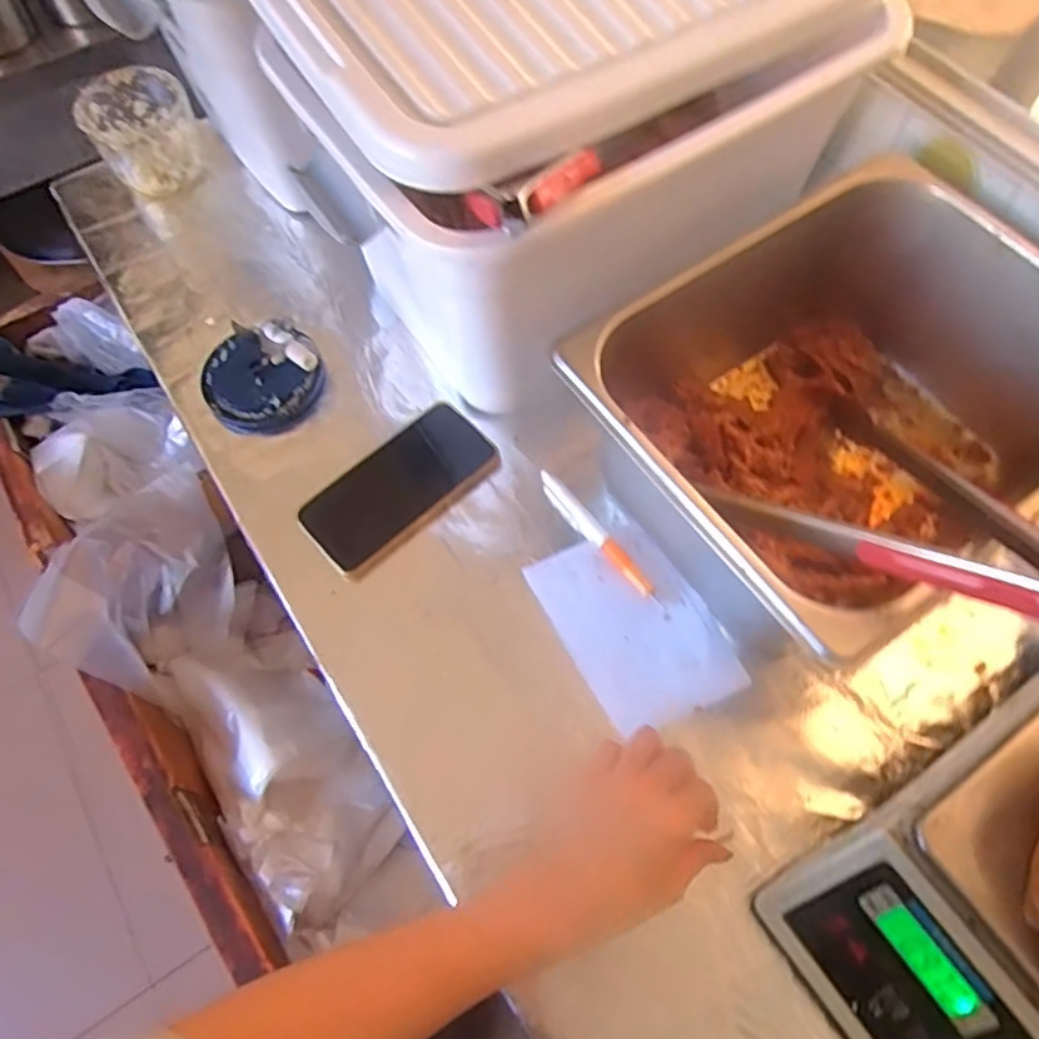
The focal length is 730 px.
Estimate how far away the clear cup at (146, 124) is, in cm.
72.2
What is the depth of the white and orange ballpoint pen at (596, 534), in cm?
55.7
